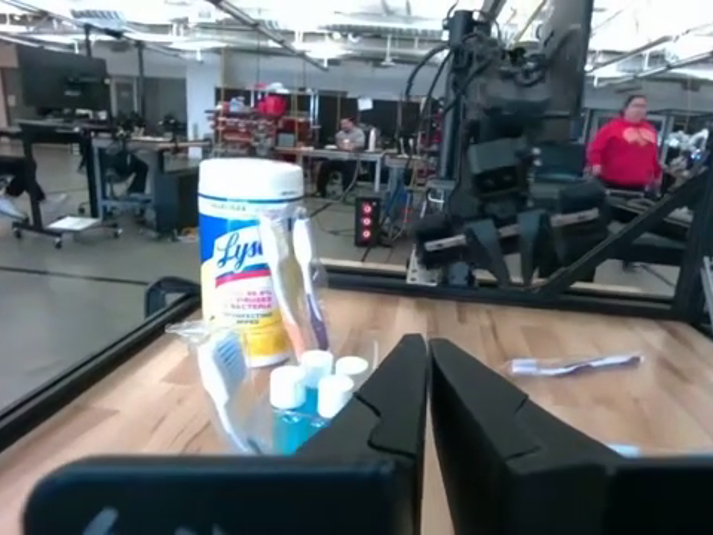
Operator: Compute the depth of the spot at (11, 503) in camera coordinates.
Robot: I'd say 33.6 cm.
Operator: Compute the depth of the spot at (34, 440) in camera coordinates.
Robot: I'd say 39.8 cm.
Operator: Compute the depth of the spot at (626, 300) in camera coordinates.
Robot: I'd say 76.1 cm.
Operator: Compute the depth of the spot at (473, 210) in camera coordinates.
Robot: I'd say 49.8 cm.
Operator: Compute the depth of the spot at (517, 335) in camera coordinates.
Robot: I'd say 65.1 cm.
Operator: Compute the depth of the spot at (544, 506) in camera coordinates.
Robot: I'd say 4.7 cm.
